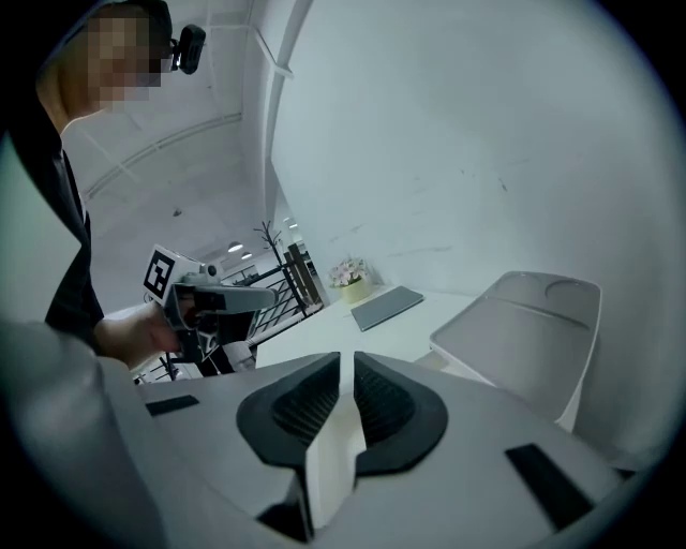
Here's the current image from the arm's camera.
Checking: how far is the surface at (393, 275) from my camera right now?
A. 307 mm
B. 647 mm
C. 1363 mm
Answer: B
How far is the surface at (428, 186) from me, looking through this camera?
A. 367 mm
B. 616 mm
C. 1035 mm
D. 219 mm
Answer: A
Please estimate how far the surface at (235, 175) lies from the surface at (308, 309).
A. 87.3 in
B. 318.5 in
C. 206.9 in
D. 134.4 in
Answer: D
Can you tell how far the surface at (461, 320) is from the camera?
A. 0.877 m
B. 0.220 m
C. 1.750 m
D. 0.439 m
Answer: B
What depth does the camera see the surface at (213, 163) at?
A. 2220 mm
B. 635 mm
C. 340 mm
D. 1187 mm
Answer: A
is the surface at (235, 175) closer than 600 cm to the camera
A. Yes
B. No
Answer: A
